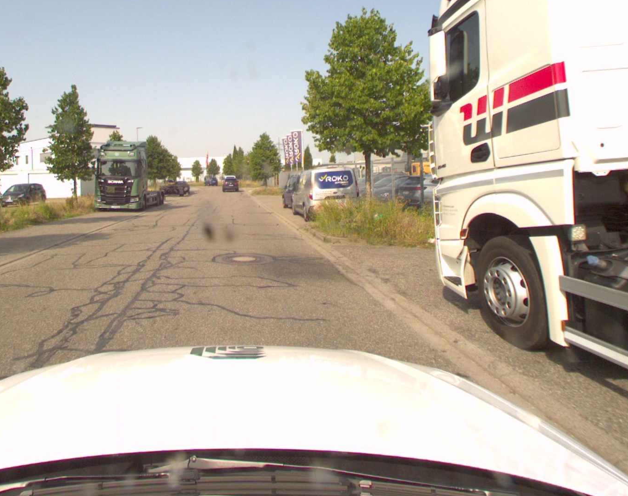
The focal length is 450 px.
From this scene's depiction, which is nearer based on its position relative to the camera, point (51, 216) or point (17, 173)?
point (51, 216)

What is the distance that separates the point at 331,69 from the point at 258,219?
693 centimetres

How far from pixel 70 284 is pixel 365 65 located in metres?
8.30

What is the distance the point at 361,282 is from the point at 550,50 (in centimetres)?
409

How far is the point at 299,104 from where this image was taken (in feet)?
38.5

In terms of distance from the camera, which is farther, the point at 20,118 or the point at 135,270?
the point at 20,118

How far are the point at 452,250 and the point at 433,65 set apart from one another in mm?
1889

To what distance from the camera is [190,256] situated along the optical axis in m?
8.57

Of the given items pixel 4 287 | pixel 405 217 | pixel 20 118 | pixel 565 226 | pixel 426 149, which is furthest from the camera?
pixel 20 118

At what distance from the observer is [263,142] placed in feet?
137

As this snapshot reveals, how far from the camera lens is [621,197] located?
380cm

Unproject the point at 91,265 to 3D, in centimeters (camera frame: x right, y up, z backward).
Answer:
(-404, -37, -765)

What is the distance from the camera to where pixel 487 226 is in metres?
4.94

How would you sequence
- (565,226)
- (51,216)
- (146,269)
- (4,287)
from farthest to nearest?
(51,216)
(146,269)
(4,287)
(565,226)

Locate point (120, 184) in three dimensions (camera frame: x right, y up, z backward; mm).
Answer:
(-10057, 3168, -21682)

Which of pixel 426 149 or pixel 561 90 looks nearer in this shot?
pixel 561 90

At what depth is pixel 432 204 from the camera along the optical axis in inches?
217

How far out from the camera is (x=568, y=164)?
3537mm

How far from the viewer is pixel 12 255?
29.0 ft

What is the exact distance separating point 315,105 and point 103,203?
15.6 metres

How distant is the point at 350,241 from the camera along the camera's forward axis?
10274mm

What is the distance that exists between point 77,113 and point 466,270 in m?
21.0

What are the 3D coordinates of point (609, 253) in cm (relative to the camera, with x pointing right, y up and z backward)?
(193, 0, -356)
